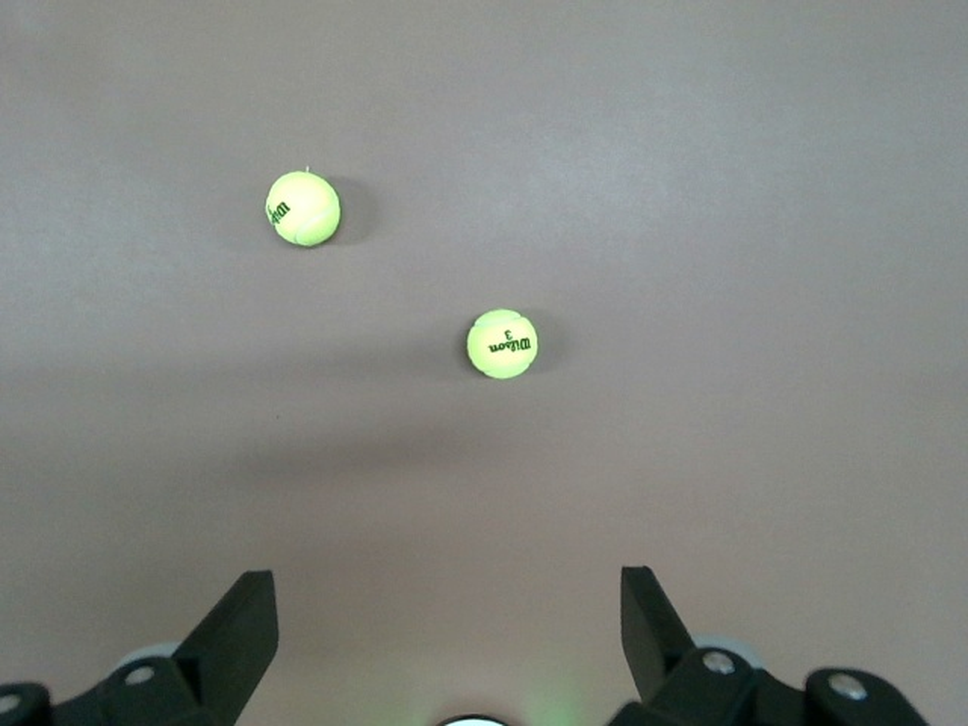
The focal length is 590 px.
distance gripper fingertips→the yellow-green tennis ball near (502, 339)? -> Roughly 39.7 centimetres
